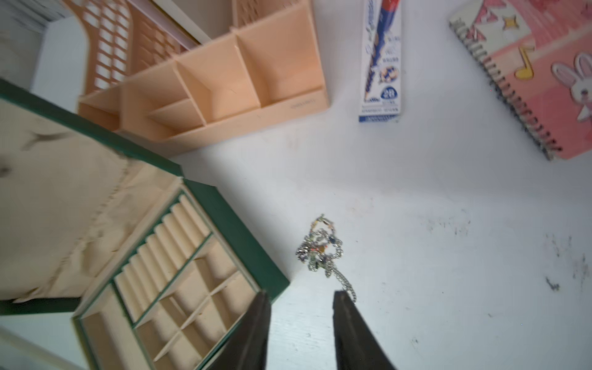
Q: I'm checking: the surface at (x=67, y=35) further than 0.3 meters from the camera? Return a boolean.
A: True
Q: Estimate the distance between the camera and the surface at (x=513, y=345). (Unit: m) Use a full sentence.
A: In this image, the depth of the surface at (x=513, y=345) is roughly 0.194 meters.
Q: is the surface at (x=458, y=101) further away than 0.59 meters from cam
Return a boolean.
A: False
